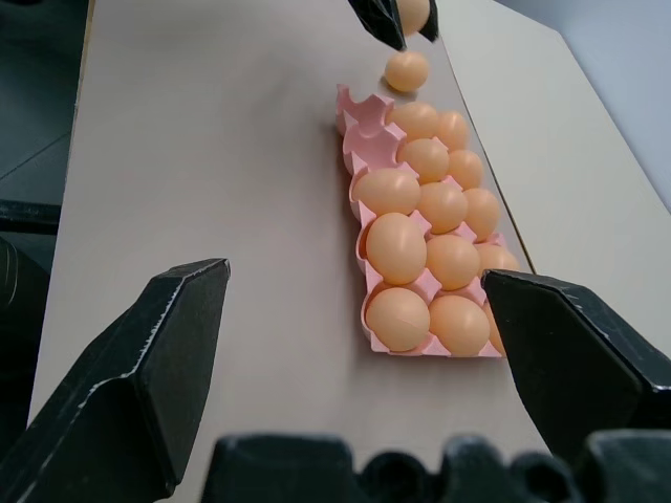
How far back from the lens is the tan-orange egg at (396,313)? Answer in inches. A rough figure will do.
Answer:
9 inches
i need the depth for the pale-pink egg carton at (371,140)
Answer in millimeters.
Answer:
329 millimeters
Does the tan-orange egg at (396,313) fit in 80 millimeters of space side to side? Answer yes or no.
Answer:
yes
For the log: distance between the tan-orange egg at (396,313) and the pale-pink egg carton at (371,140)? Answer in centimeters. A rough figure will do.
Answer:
15 centimeters
